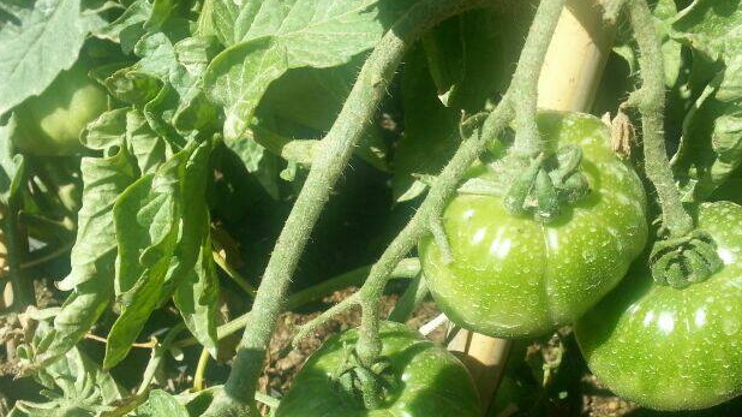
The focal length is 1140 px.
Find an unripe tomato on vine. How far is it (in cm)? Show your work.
Position in the image: (539, 234)
Edge pixels: (448, 316), (621, 160)
Size in the image = sqrt((621 - 448)^2 + (316 - 160)^2) = 233 px
Physical size ≈ 6.6 cm
Depth = focal length * physical size / size in the image = 1140 * 6.6 / 233 = 32.3 cm
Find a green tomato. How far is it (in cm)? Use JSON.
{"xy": [700, 322], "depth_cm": 33.5}
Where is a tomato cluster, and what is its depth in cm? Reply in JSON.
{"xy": [530, 304], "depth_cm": 32.7}
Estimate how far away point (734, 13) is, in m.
0.343
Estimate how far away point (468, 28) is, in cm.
41.2
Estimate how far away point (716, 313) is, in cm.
33.4
